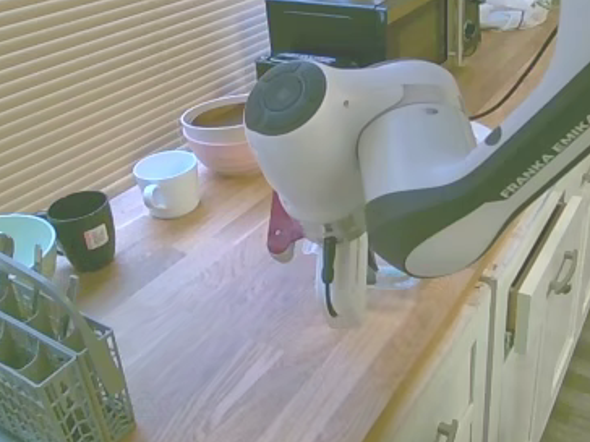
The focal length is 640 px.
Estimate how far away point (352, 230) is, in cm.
59.5
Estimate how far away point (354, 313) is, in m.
0.61
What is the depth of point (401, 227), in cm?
45.1
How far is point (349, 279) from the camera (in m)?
0.59
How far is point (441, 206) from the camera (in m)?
0.44
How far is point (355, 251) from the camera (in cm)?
63.6
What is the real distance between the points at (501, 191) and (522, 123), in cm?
5.0
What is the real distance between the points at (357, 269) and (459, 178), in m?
0.23
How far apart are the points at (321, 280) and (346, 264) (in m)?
0.03
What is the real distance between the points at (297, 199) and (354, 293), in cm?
11.8
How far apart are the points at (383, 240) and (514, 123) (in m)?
0.13
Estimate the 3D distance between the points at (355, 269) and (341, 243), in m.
0.04
